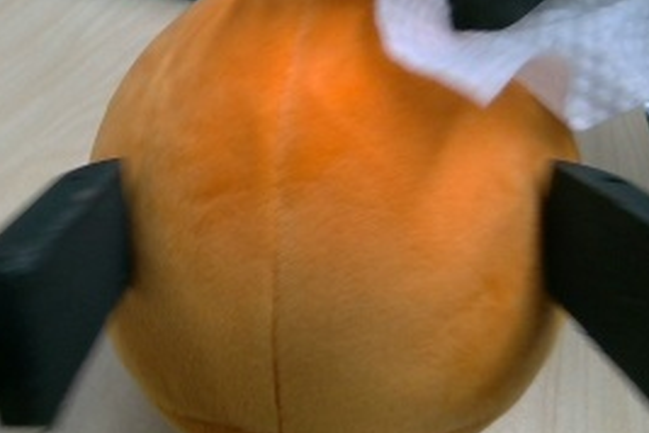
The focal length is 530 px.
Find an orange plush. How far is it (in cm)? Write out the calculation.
Position in the image: (334, 317)
Edges: (130, 204), (540, 204)
Size in pixels = 540 - 130 = 410 px
Real size ≈ 6.8 cm
Depth = focal length * real size / size in pixels = 530 * 6.8 / 410 = 8.8 cm
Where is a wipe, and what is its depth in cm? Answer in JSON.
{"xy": [591, 49], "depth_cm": 10.3}
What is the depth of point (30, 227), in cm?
6.7
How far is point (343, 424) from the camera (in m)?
0.085
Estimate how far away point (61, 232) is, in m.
0.066
